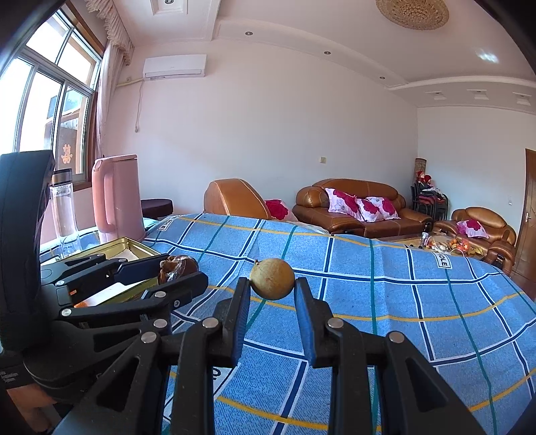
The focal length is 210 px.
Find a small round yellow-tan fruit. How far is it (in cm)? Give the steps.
Location: (272, 278)
Edge pixels: (268, 258), (275, 300)
Size in the image = sqrt((275 - 268)^2 + (300 - 258)^2) = 43 px
Real size: about 2.5 cm
Depth = focal length * real size / size in the image = 210 * 2.5 / 43 = 12.2 cm
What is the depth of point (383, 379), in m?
0.05
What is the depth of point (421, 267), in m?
0.29
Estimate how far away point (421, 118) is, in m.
3.09
